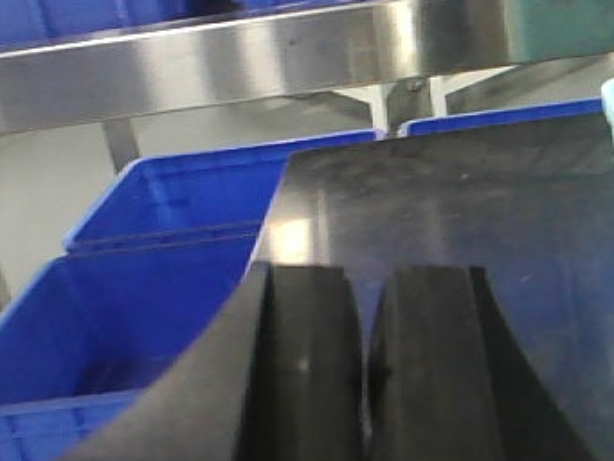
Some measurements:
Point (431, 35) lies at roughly 0.598 m from the camera.
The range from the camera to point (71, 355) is 1.121 m.
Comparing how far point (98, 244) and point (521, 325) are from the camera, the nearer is point (521, 325).
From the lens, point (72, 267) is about 1.139 m away.
